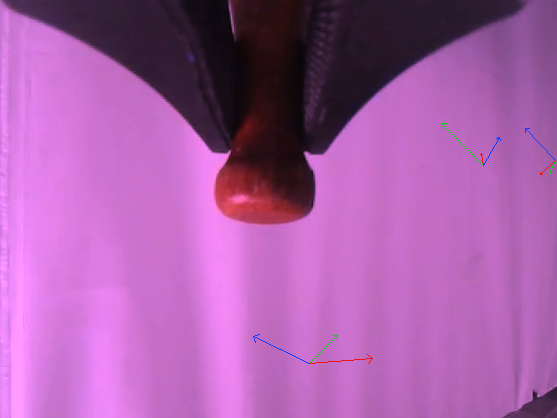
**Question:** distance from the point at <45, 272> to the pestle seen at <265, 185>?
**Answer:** Best guess: 444 mm.

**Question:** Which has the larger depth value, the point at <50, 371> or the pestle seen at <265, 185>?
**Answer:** The point at <50, 371> is further.

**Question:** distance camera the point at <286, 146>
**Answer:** Roughly 108 mm.

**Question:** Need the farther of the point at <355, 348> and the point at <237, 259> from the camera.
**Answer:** The more distant is the point at <355, 348>.

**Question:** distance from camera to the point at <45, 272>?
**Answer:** It's 475 mm away.

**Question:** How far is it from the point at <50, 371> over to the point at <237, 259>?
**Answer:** Close to 239 mm.

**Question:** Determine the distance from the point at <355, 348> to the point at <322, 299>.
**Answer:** About 107 mm.

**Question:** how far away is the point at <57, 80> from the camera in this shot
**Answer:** The camera is 483 mm from the point at <57, 80>.

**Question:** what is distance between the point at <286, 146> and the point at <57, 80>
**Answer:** Close to 455 mm.

